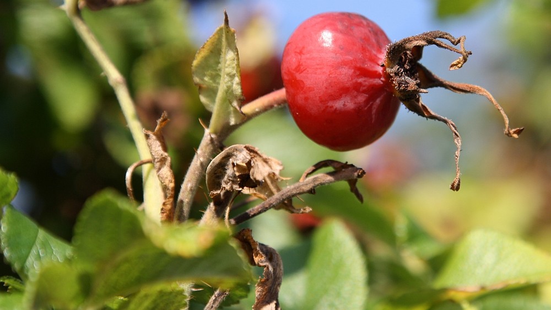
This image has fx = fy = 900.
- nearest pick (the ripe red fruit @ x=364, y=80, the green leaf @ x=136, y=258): the green leaf
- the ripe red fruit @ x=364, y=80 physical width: 2.3 cm
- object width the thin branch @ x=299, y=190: 0.2 cm
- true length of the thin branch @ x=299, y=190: 2.5 cm
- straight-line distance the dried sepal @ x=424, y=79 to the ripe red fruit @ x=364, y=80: 1.5 cm
